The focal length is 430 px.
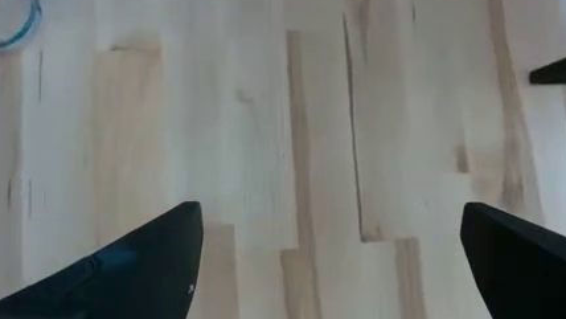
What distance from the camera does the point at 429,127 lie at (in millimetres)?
315

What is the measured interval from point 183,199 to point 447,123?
0.199 metres

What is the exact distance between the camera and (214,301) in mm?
290

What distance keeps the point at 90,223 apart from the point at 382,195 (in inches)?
7.81

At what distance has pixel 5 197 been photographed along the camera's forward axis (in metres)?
0.283

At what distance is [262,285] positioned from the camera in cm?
29.4

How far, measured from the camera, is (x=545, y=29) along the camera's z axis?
1.090 ft

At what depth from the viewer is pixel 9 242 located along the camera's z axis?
0.281 metres

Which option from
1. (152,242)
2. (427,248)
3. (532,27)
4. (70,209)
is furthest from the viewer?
(532,27)

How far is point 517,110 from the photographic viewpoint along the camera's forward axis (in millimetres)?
324

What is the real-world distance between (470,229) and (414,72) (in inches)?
9.33

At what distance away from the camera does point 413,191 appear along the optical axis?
0.310 metres

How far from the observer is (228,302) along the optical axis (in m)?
0.290

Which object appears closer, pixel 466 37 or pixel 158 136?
pixel 158 136

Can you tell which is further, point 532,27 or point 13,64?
point 532,27

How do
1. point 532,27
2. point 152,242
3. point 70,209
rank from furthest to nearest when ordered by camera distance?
point 532,27 > point 70,209 > point 152,242

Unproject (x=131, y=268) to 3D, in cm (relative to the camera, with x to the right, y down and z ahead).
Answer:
(-2.5, 1.8, 7.2)

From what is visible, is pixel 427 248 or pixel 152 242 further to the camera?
pixel 427 248

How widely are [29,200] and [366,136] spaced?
0.751 ft

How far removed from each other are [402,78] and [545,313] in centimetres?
26.0

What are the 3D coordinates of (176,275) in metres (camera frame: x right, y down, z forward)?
(-0.022, 0.024, 0.089)

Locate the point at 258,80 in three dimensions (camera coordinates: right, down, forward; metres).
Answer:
(-0.017, -0.056, 0.306)

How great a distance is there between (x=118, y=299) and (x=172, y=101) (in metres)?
0.245
